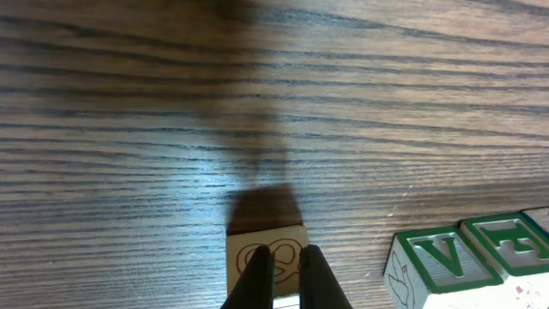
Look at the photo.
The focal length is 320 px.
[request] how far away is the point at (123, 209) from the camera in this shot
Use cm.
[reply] 10.6 cm.
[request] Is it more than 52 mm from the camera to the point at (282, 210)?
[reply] Yes.
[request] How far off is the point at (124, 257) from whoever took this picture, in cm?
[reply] 11.8 cm.
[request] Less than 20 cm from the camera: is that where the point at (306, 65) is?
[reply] Yes.
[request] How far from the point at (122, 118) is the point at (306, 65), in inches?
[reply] 2.1 in.
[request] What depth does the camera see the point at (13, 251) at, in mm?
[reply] 110 mm.
